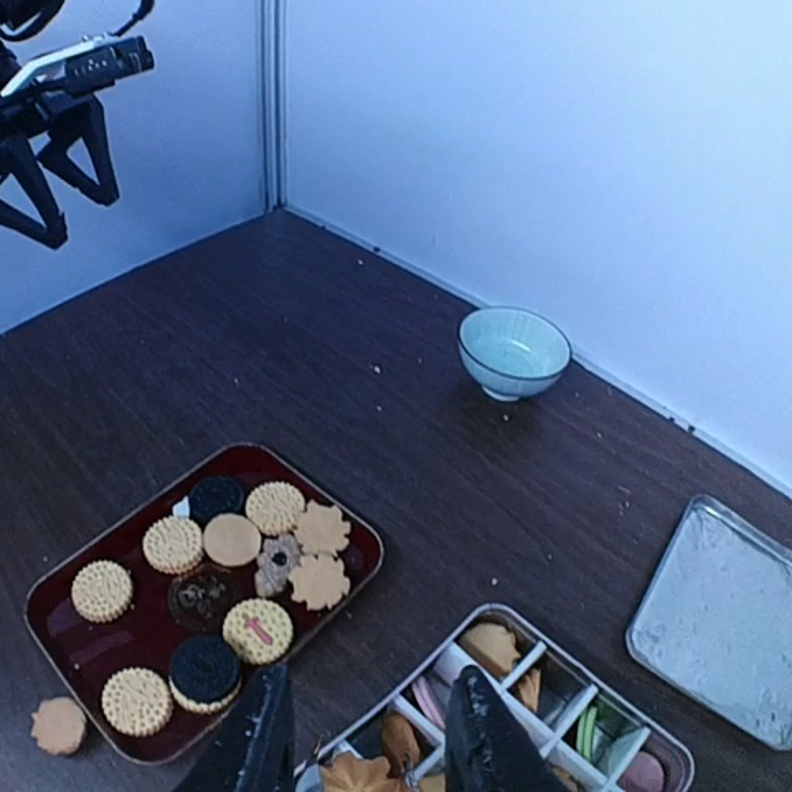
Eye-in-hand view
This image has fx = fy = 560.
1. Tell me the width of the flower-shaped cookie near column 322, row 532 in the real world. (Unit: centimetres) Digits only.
3.8
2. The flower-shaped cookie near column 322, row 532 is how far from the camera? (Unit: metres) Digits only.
0.408
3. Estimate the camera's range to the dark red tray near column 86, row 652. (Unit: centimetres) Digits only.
33.2
